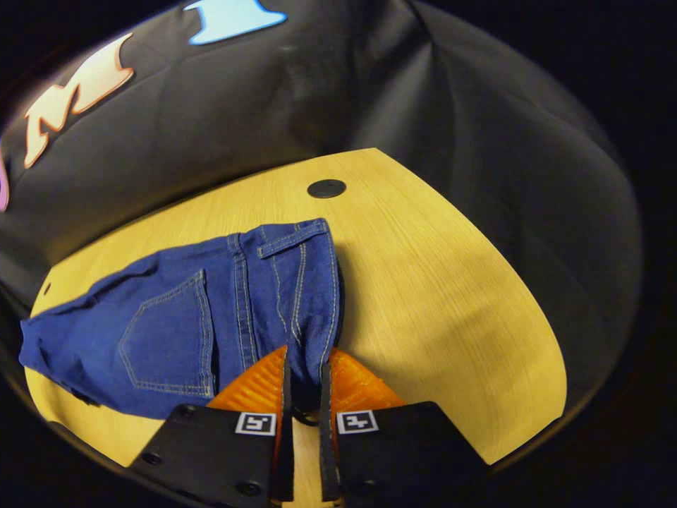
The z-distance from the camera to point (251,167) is 377 millimeters.
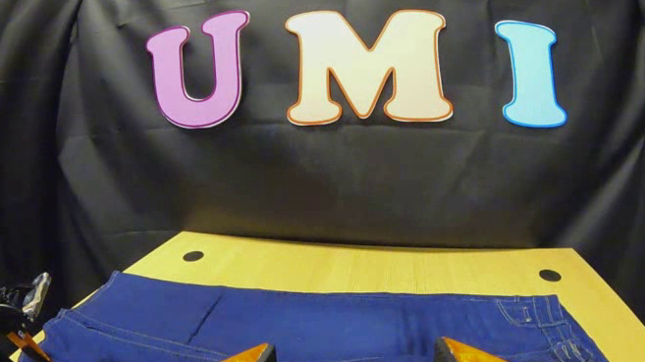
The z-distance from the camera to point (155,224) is 837 millimeters.
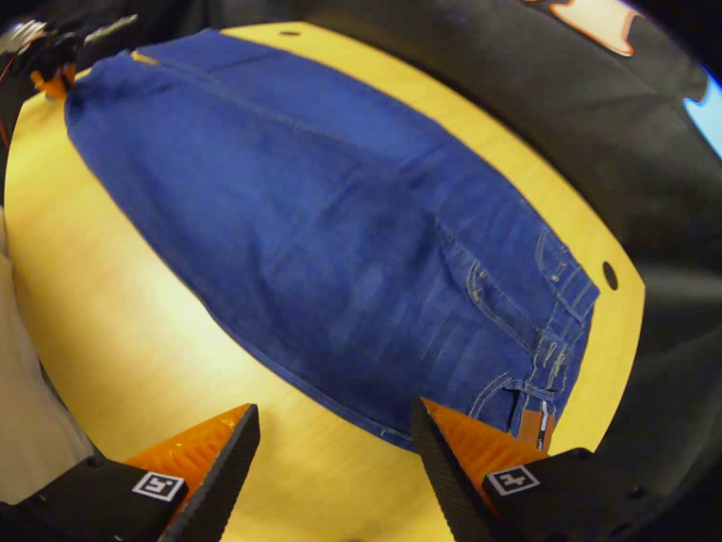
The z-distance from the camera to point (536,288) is 296 millimeters.
